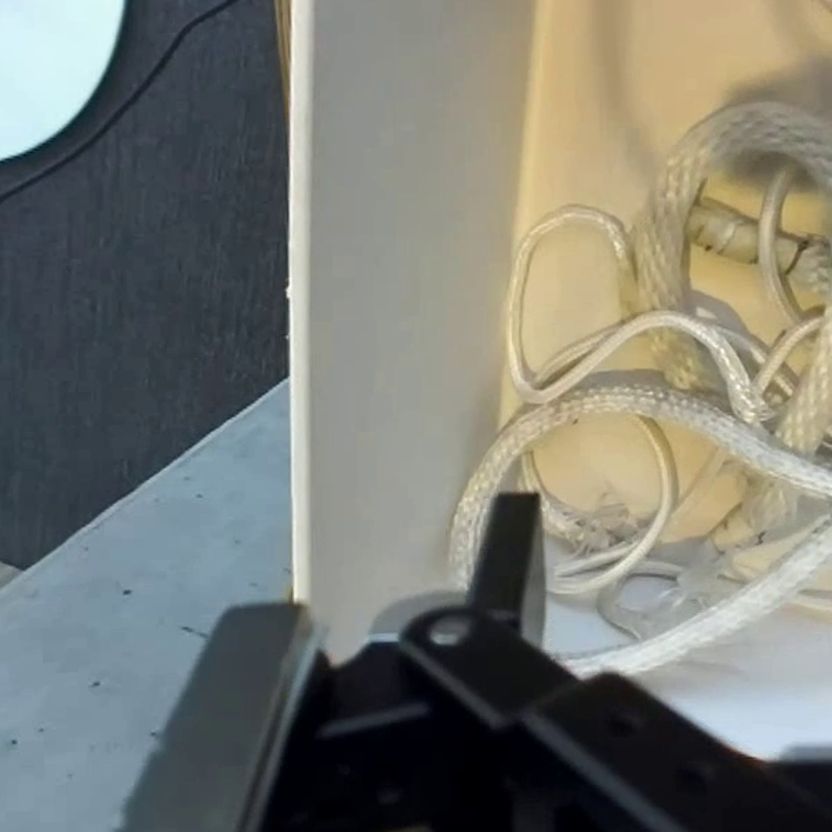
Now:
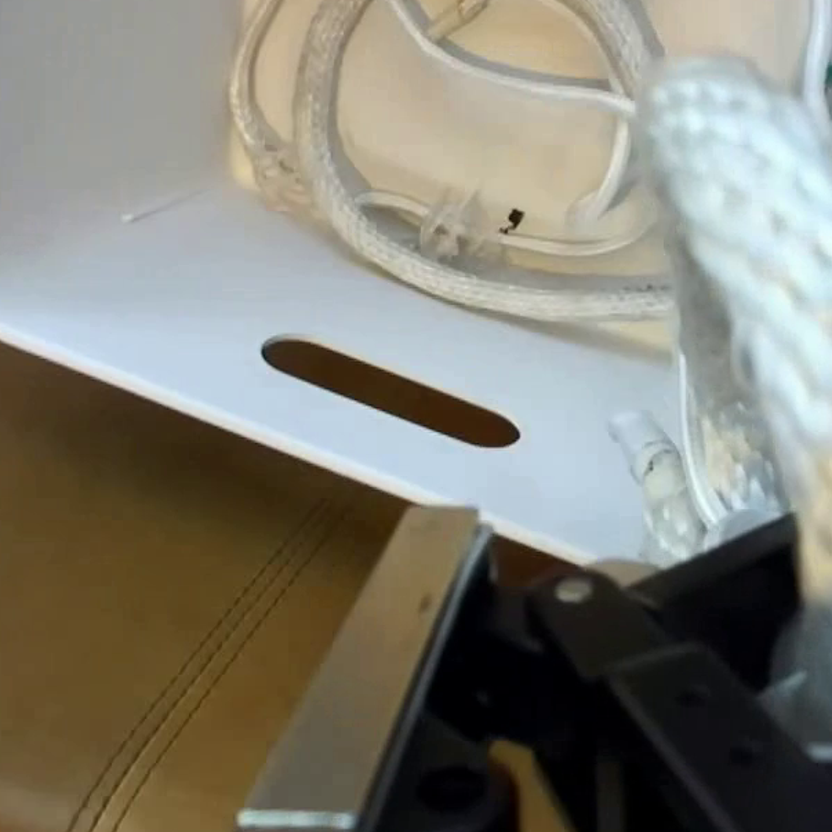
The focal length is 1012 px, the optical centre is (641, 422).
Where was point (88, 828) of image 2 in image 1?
out of view
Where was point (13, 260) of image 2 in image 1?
hidden
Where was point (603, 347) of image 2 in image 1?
out of view
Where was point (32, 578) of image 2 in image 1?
out of view
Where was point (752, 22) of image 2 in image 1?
out of view
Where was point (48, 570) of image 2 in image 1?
out of view
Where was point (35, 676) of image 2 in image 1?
out of view
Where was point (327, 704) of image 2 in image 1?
on the gripper
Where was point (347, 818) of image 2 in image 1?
on the gripper
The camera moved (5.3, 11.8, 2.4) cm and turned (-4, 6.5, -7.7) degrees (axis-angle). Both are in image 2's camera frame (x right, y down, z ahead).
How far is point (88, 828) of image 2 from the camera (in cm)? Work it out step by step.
In image 1: out of view, so can't triangulate
Depth ≈ 28.7 cm
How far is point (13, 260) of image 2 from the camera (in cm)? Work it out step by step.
In image 1: hidden, so can't triangulate
Depth ≈ 34.2 cm
